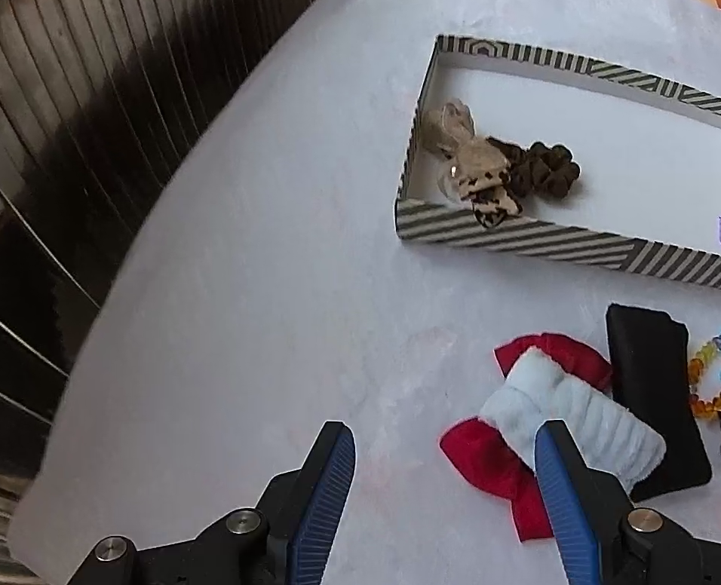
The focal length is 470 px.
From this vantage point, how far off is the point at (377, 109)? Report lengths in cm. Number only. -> 37.1
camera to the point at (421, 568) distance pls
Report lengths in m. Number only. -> 0.191
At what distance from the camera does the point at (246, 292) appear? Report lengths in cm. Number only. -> 28.1
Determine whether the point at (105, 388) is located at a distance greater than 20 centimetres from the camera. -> yes
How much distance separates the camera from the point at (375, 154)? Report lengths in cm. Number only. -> 33.9
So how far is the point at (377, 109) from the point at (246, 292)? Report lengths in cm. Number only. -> 19.5
